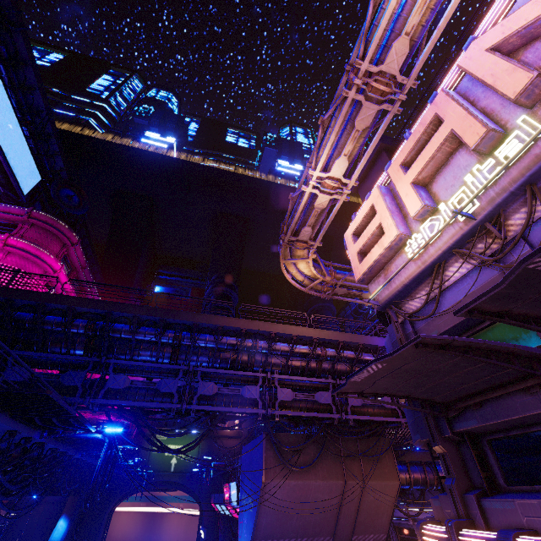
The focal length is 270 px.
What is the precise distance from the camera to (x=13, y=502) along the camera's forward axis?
33.5 m

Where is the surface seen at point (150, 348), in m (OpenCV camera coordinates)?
(-7.57, 4.95, 17.12)

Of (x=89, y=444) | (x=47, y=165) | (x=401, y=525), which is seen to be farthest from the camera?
(x=47, y=165)

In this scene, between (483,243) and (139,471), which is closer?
(483,243)

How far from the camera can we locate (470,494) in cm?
793

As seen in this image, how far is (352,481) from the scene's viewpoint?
18.5m

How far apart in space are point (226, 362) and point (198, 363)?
1.86m

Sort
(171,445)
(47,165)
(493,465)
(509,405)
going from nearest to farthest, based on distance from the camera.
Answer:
1. (509,405)
2. (493,465)
3. (47,165)
4. (171,445)

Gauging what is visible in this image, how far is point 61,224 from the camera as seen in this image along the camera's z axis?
3397 centimetres

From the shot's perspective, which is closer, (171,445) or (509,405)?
(509,405)

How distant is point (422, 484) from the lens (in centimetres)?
2162

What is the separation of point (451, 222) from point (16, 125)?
44546mm

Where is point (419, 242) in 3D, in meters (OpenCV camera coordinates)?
(5.63, -1.07, 10.21)

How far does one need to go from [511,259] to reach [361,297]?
1712 cm

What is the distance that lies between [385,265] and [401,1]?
997cm

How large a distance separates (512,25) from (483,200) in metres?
4.69

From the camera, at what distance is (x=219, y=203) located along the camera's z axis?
6975 centimetres

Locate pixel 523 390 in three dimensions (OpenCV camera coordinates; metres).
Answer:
(6.69, 3.16, 7.14)

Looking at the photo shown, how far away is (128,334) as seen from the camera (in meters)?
16.4

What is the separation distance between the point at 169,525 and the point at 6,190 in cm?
6501

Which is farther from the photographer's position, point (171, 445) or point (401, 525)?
point (171, 445)

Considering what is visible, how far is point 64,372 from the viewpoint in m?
16.5

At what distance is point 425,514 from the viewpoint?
28.3 meters
